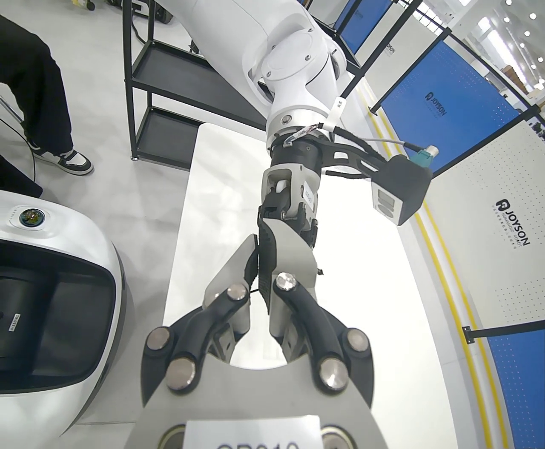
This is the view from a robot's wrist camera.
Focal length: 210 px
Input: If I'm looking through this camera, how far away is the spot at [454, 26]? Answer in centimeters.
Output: 229.2 centimeters
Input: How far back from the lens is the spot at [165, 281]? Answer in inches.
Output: 29.0 inches
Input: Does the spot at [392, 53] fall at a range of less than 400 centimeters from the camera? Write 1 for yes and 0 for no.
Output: 1
